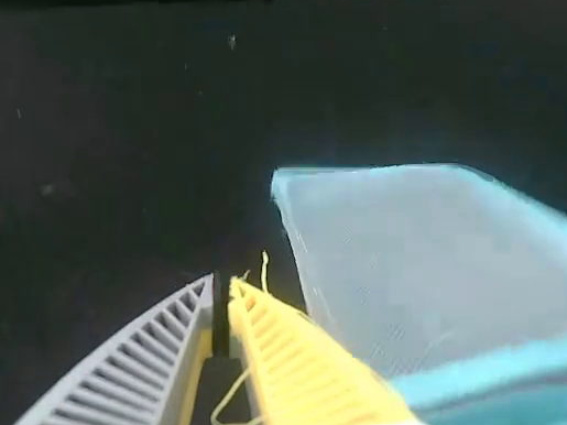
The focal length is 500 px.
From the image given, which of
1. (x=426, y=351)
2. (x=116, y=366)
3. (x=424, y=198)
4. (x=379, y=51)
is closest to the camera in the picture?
(x=116, y=366)

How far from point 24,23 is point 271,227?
34.5 cm

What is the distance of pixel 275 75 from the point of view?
1.400ft

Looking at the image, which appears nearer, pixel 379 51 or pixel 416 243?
pixel 416 243

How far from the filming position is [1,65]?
1.477ft

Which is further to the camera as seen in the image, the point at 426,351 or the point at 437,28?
the point at 437,28

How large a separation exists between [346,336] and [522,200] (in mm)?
161

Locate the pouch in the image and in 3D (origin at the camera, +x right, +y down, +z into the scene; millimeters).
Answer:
[425, 272], at (83, 35, 295)

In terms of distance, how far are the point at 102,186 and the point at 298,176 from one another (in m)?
0.144

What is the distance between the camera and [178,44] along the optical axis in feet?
1.498

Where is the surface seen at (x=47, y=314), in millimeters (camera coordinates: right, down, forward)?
(-146, 63, 308)

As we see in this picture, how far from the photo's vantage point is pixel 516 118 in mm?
390

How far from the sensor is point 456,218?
1.066ft

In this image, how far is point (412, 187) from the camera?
0.348 meters

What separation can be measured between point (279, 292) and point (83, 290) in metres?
0.125

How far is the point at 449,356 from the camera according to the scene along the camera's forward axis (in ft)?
0.863

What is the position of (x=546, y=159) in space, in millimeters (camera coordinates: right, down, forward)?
(189, -38, 367)

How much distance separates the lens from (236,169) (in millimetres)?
370
